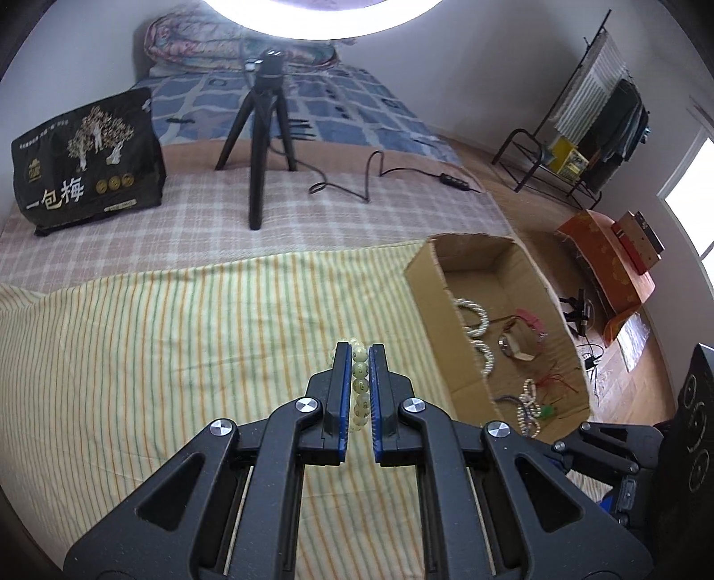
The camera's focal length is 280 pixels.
* **lens-to-point at <505, 68> distance:** 121 centimeters
* **the black tripod seen at <263, 147> observed depth:** 26 centimeters
* **the point at <486, 203> depth:** 50 centimeters
* **the point at <506, 332> distance from the black tripod seen at <263, 147>:** 36 centimeters
* **depth at the point at <506, 332>:** 30 centimeters
